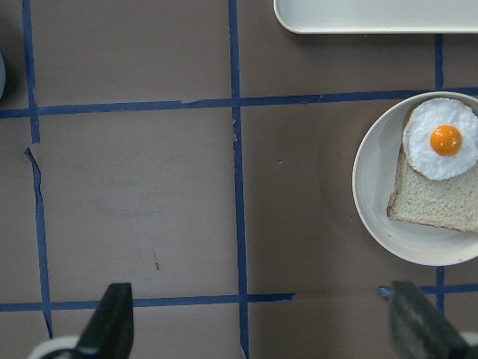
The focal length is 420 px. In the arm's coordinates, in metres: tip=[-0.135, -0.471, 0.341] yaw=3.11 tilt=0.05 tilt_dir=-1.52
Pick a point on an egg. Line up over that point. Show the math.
Egg: pixel (443, 135)
Where the gripper would land: (236, 174)
Offset right in the image ≈ 0.230 m
Offset up in the image ≈ 0.046 m
Image right, in the arm's axes = (cos(yaw), sin(yaw)) = (cos(3.11), sin(3.11)) = (-1.000, 0.032)
Image up, in the arm's axes = (-sin(yaw), cos(yaw)) = (-0.032, -1.000)
Move = offset right * image right + offset up * image up = 0.230 * (-1.000, 0.032) + 0.046 * (-0.032, -1.000) = (-0.231, -0.039) m
New position = tip + move = (-0.135, -0.471) + (-0.231, -0.039) = (-0.366, -0.510) m
Length of the move = sqrt((-0.231)^2 + (-0.039)^2) = 0.234 m
Lined up before moving (within 0.02 m)? 0.234 >= 0.02, so no
